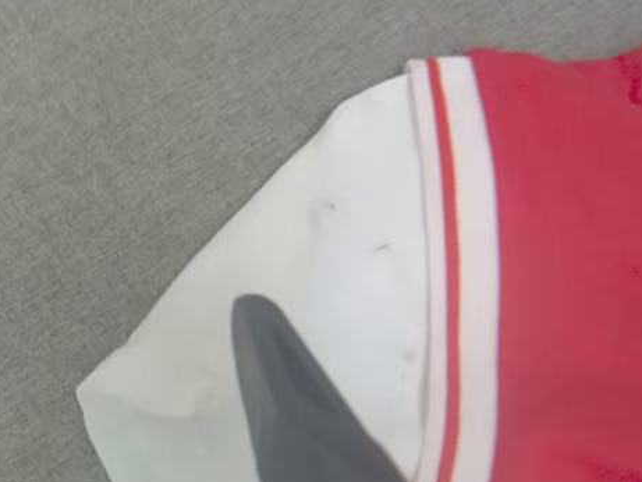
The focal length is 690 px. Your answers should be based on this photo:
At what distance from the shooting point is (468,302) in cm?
21.4

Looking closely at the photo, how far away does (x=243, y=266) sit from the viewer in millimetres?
207

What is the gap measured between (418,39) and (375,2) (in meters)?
0.019

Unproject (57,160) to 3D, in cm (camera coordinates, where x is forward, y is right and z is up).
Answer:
(20.3, -8.1, 2.6)

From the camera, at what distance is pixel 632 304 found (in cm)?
22.2

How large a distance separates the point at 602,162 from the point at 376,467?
17.5 centimetres

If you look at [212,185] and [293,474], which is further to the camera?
[212,185]

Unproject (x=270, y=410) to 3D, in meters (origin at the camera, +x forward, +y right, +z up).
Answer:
(0.087, -0.006, -0.021)

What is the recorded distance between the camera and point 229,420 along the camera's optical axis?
197 mm

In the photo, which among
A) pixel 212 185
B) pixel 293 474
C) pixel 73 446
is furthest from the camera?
pixel 212 185

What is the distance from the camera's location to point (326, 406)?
0.282 feet

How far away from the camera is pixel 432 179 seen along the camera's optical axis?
0.220 meters

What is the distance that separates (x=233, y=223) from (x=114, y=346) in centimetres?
5.2

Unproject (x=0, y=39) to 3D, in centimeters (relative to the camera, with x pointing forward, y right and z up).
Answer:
(20.9, -10.3, 6.8)

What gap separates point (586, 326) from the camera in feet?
0.717

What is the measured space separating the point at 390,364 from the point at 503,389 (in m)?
0.031

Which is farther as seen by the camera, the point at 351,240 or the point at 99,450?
the point at 351,240

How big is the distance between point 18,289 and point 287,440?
137 millimetres

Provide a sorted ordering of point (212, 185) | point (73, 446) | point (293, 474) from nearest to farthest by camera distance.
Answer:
point (293, 474), point (73, 446), point (212, 185)

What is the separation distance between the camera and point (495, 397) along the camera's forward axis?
20.9 centimetres

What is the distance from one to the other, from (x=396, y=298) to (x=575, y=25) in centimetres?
11.0

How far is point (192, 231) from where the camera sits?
8.13 inches

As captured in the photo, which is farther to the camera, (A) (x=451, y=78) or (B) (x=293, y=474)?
(A) (x=451, y=78)
